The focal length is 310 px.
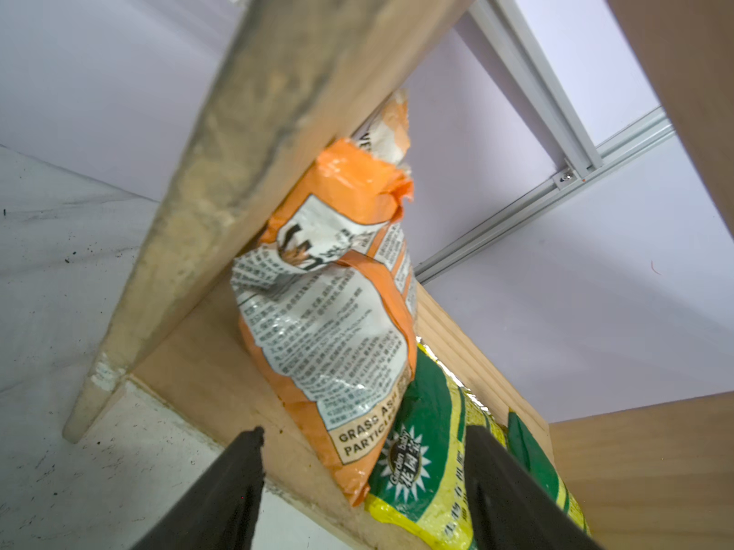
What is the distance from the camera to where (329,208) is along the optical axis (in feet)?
0.325

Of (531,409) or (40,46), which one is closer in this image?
(40,46)

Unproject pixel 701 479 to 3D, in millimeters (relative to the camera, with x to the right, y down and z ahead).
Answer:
(263, 151, 252)

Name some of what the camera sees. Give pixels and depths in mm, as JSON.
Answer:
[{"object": "orange-and-white fertilizer bag", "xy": [330, 322], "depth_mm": 136}]

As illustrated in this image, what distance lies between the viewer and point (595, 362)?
1.327 feet

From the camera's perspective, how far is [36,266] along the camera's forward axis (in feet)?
0.912

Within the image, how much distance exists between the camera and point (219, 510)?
0.224ft

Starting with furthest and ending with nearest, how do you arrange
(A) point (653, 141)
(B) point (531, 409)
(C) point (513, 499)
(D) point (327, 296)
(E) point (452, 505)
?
(A) point (653, 141) > (B) point (531, 409) > (E) point (452, 505) > (D) point (327, 296) > (C) point (513, 499)

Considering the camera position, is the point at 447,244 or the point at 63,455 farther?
the point at 447,244

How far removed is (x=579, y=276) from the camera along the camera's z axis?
0.444 m

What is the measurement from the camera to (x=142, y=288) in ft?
0.264

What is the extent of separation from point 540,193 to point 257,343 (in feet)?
1.666

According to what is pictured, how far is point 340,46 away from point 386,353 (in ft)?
0.442

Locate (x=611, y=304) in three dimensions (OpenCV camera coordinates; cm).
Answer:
(31.6, 3.5, 40.8)

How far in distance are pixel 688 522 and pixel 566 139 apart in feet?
1.212

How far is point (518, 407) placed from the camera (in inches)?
13.44

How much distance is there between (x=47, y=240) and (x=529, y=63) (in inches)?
19.74

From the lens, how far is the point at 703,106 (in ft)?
0.461
